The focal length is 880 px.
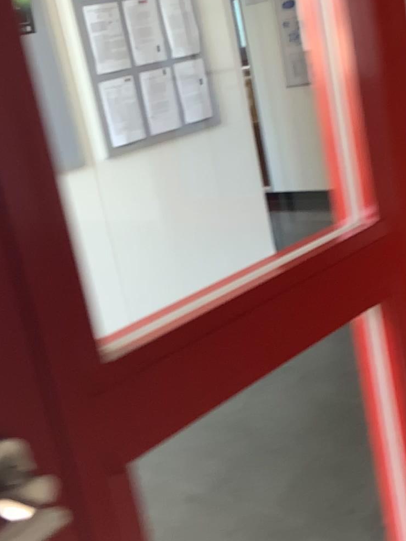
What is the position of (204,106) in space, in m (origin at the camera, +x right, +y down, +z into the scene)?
(0.01, -0.86, 4.59)

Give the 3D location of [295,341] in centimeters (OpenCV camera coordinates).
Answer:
(9, 7, 86)

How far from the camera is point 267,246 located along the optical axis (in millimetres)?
4983

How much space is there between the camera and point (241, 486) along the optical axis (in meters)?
2.67

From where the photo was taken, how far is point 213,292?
811 mm

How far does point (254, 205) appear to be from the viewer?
498cm

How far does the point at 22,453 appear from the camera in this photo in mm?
640

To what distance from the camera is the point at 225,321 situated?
2.63 ft

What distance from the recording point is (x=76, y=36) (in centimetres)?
390

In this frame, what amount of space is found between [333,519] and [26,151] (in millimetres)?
2000

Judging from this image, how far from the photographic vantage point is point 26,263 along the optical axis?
0.64 meters

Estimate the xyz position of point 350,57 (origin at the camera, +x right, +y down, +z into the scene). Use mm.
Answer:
(158, -231, 939)

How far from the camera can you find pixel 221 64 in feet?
15.3
